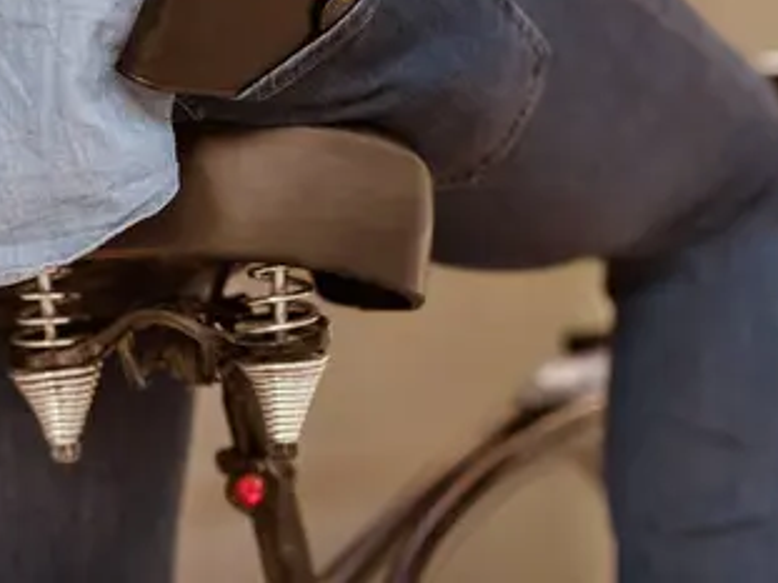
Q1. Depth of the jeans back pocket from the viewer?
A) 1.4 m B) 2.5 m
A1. A

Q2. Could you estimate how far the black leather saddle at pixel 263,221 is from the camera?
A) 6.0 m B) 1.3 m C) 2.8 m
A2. B

